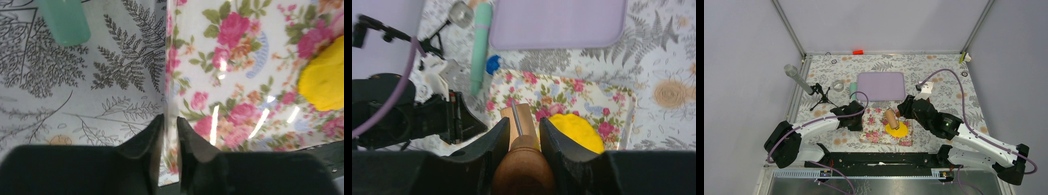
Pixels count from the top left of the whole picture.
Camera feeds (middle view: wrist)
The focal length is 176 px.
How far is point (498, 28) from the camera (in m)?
0.46
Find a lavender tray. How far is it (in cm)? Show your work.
Location: (558, 22)
Edges: (491, 25), (624, 25)
Span in the image = 624 - 491 = 133 px
Actual span ~ 31.0 cm
Distance = focal length * actual span / span in the image = 176 * 31.0 / 133 = 41.0 cm
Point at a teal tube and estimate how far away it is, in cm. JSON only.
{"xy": [481, 44], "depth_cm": 44.0}
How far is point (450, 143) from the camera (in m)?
0.32
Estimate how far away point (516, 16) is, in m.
0.44
